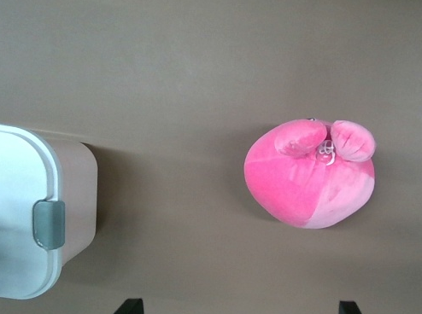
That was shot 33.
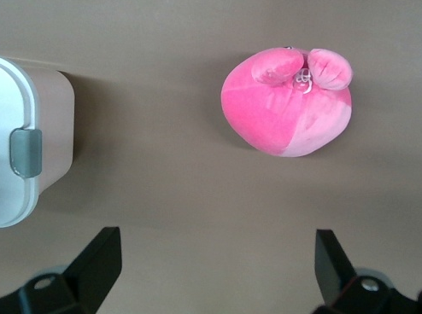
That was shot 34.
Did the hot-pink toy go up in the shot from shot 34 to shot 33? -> no
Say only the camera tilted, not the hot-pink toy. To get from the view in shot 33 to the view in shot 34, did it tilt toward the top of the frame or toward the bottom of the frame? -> toward the bottom of the frame
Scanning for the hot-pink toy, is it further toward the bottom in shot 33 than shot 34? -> yes
